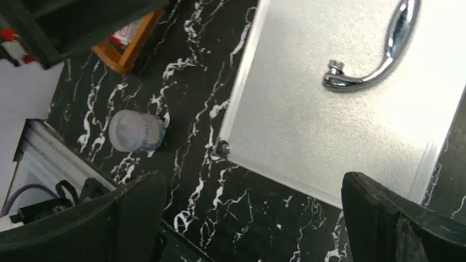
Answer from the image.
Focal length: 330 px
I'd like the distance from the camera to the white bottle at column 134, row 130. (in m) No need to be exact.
Approximately 0.46 metres
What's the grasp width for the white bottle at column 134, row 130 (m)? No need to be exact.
Approximately 0.05 metres
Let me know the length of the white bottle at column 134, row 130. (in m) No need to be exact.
Approximately 0.08 metres
